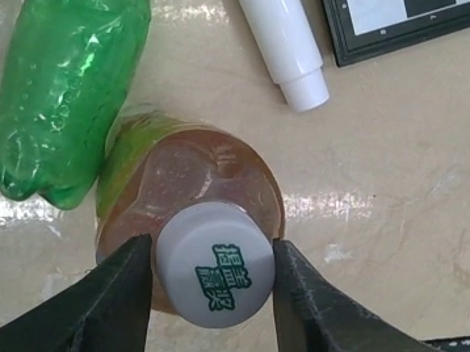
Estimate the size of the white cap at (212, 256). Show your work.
Physical span ≈ 3.2 cm
Edge pixels: (188, 208), (244, 320)
Span in the image = sqrt((244 - 188)^2 + (320 - 208)^2) = 125 px
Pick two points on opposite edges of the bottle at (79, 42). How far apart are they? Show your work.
Physical span ≈ 5.7 cm
Edge pixels: (19, 21), (137, 63)
Span in the image = sqrt((137 - 19)^2 + (63 - 21)^2) = 125 px
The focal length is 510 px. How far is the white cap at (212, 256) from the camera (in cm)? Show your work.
Depth = focal length * physical span / span in the image = 510 * 3.2 / 125 = 13.1 cm
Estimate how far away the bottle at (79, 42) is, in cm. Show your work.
Depth = focal length * physical span / span in the image = 510 * 5.7 / 125 = 23.3 cm
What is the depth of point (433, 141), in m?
0.35
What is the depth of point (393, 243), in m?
0.35
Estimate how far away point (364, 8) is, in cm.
30.0
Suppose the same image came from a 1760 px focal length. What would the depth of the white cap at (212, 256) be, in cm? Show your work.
Depth = focal length * physical span / span in the image = 1760 * 3.2 / 125 = 45.1 cm
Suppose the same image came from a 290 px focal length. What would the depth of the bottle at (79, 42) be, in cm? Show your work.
Depth = focal length * physical span / span in the image = 290 * 5.7 / 125 = 13.2 cm
